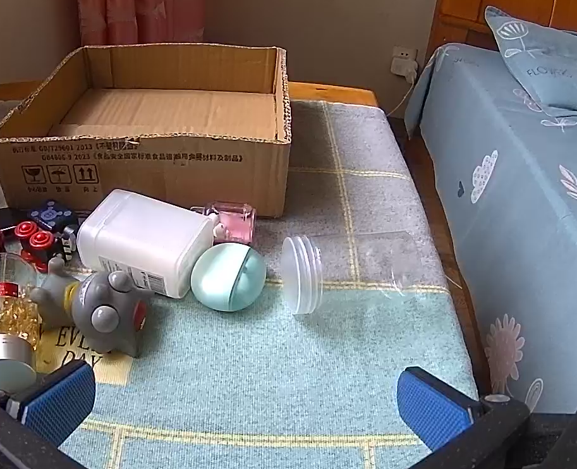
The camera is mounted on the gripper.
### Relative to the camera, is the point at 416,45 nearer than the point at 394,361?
No.

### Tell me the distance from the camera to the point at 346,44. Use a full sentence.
The photo places the point at 346,44 at a depth of 1.496m.

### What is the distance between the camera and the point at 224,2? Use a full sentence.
In this image, the depth of the point at 224,2 is roughly 1.390m.

